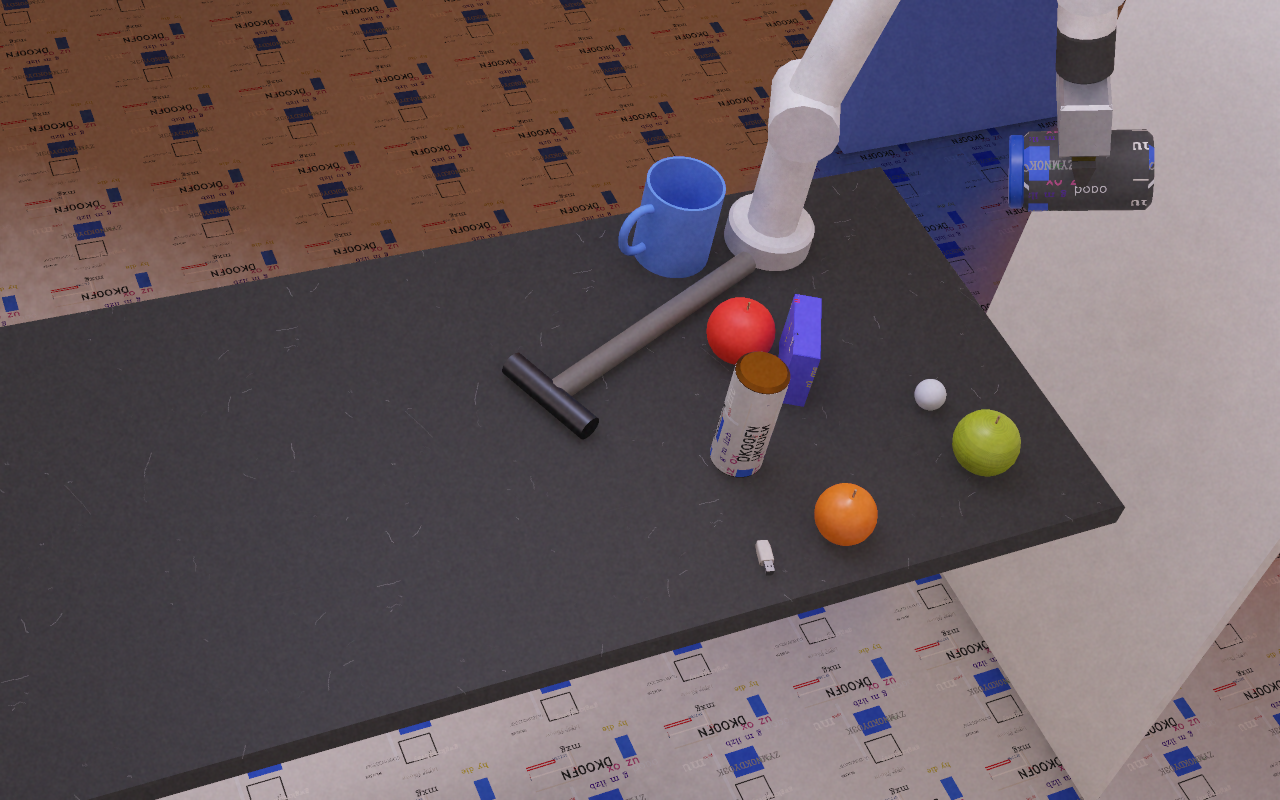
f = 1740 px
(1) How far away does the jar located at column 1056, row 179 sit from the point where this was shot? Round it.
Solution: 1.8m
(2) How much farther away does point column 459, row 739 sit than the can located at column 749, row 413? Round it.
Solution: 0.7m
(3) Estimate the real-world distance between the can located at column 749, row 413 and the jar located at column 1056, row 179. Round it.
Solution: 0.4m
